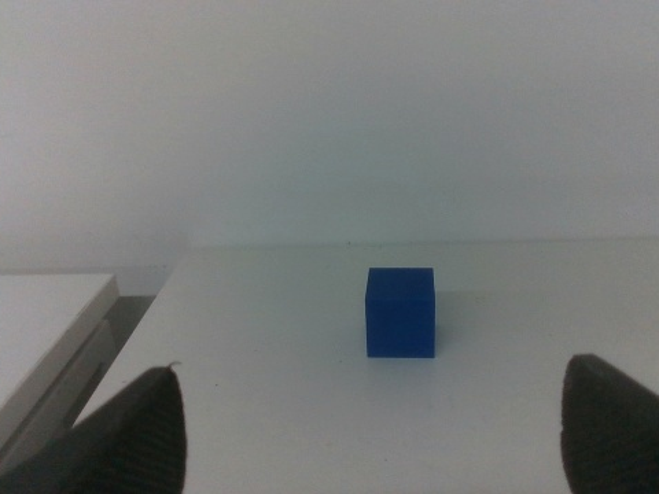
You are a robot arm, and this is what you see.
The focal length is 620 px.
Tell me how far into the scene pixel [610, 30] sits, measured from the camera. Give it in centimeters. It's roughly 53.1 cm from the lens.
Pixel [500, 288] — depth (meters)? Pixel [500, 288] sits about 0.538 m away.
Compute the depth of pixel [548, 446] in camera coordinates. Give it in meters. The depth is 0.363 m.
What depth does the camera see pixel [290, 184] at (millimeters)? Maybe 613 mm.
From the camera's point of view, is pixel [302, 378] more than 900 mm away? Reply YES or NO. NO
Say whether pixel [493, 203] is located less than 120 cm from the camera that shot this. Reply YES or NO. YES
